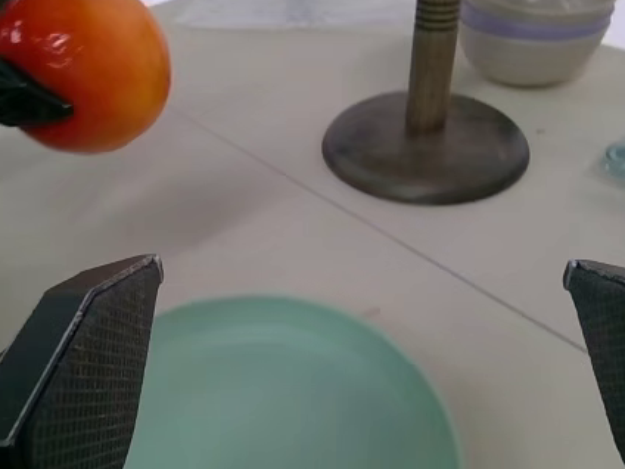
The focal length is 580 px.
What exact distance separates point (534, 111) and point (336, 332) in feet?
1.059

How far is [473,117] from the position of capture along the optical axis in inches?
19.51

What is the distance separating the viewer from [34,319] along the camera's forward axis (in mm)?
71

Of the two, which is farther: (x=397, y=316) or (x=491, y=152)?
(x=491, y=152)

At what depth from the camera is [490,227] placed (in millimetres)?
405

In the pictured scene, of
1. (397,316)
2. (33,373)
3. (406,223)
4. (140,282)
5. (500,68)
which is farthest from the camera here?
(500,68)

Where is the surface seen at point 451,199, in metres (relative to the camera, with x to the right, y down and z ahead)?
(0.099, -0.025, 0.426)

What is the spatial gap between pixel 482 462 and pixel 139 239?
262 millimetres

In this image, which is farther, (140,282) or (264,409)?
(264,409)

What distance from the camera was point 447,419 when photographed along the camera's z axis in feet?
0.857

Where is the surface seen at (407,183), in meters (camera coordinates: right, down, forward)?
(0.069, -0.037, 0.430)

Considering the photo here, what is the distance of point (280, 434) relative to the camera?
278 mm

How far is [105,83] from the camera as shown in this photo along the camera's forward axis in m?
0.262

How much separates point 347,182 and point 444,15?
0.441 feet

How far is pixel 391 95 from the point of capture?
537mm

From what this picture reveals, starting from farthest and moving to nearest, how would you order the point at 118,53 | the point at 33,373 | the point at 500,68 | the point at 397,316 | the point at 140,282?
the point at 500,68
the point at 397,316
the point at 118,53
the point at 140,282
the point at 33,373

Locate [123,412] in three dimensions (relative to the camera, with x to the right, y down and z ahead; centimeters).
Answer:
(-2.6, 2.5, 7.9)

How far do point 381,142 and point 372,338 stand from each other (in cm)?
21.1

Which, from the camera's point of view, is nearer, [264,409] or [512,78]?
[264,409]

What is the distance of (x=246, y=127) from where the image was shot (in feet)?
1.725

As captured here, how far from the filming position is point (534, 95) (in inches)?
21.69

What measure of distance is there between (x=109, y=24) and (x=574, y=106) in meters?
0.421

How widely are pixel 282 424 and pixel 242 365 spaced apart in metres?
0.042
